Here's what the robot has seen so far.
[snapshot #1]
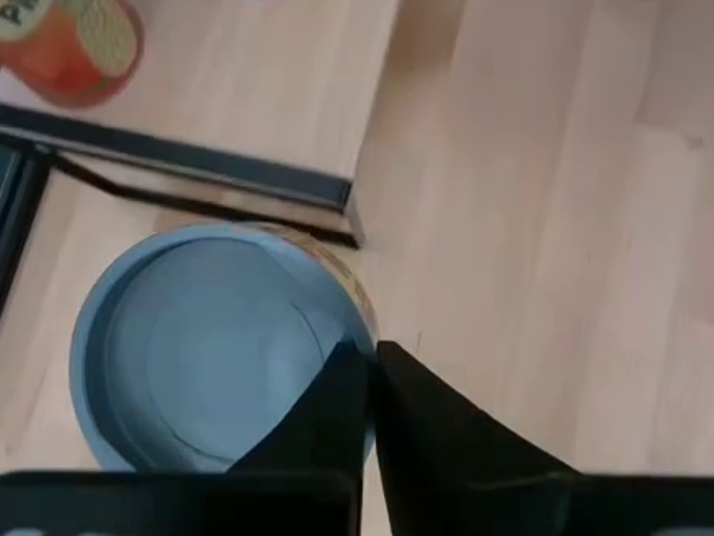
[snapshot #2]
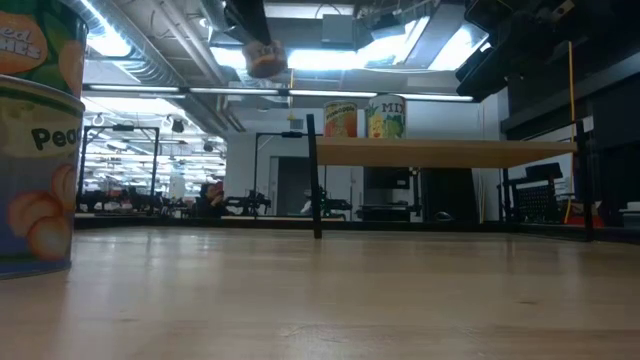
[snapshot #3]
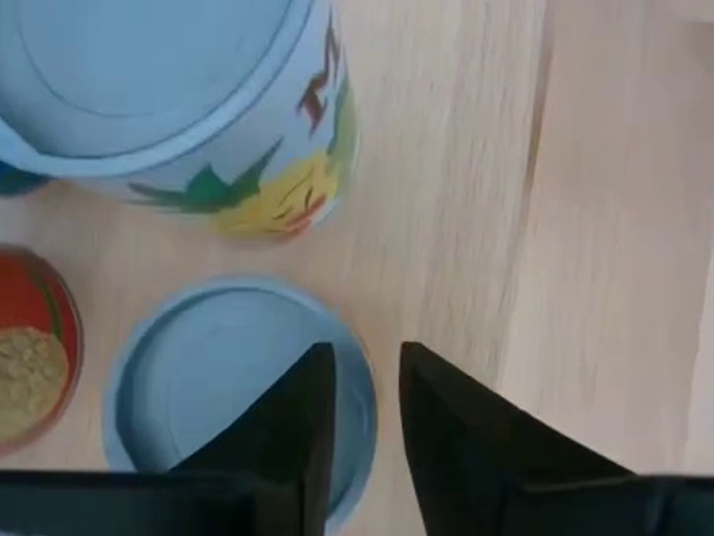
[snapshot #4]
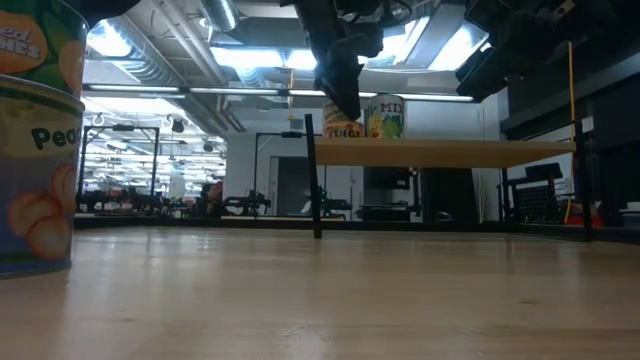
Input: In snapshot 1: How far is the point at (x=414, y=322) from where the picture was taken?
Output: I'd say 38.1 cm.
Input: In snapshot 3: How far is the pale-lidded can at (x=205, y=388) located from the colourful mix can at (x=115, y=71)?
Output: Just about 8.8 cm.
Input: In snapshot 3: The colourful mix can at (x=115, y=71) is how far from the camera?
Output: Roughly 7.1 cm.
